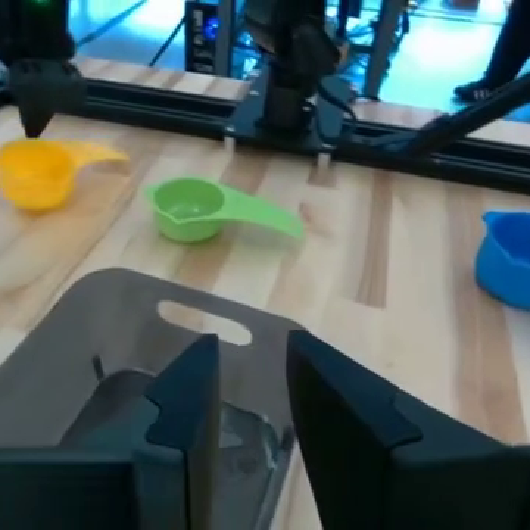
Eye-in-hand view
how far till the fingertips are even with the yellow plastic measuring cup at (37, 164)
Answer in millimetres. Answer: about 385 millimetres
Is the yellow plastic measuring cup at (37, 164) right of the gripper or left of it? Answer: left
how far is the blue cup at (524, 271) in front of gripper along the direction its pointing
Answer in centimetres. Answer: about 23.4 centimetres
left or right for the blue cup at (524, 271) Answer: right
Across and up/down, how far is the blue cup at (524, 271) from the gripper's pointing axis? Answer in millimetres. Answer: 225 millimetres right, 66 millimetres down
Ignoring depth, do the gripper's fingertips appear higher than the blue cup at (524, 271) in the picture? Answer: no
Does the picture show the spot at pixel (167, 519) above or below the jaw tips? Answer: below
